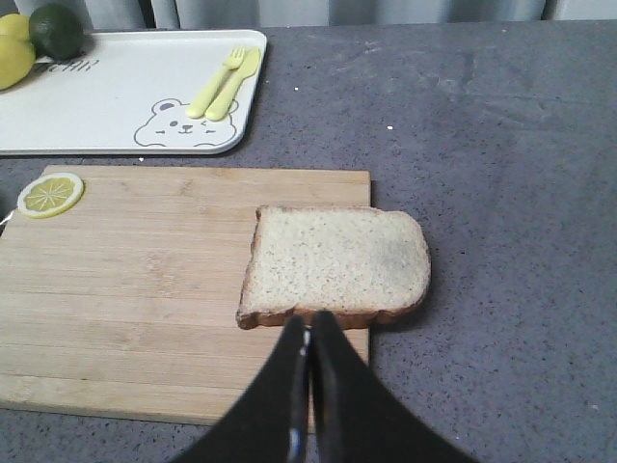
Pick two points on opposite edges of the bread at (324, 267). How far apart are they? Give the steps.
Physical size ≈ 13.5 cm
Endpoints: (248, 267), (429, 267)
Apparent size = 429 − 248 = 181 px
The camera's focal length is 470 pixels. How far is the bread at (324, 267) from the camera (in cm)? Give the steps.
Distance from the camera = focal length × physical size ÷ apparent size = 470 × 13.5 ÷ 181 = 35.1 cm
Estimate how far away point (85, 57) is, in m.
0.656
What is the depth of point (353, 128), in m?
0.519
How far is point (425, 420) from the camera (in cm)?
30.7
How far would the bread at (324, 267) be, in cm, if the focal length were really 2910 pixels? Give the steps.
Distance from the camera = focal length × physical size ÷ apparent size = 2910 × 13.5 ÷ 181 = 217.0 cm
